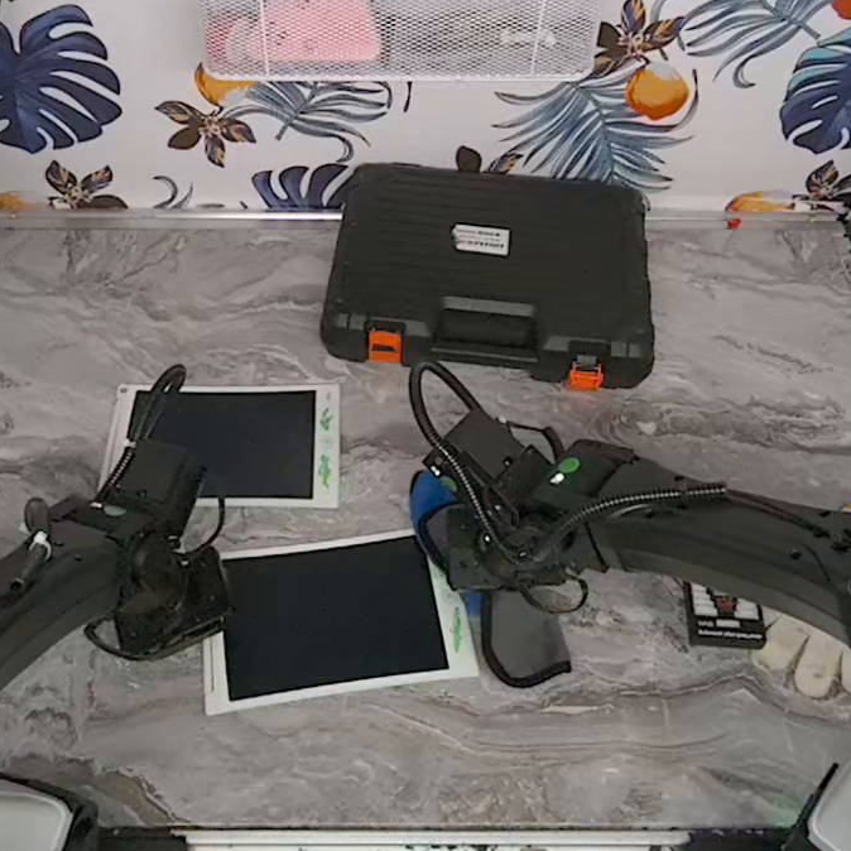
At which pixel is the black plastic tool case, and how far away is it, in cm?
(461, 267), 110.9 cm
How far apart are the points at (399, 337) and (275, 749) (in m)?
0.436
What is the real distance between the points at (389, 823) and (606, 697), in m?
0.226
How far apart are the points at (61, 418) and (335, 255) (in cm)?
36.4
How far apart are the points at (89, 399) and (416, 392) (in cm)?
49.8
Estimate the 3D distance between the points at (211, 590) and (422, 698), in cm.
22.2
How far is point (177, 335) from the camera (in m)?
1.128
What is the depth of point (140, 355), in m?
1.110
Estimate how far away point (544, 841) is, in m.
0.790
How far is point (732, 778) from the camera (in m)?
0.816
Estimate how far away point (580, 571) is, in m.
0.641
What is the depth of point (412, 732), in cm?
84.1
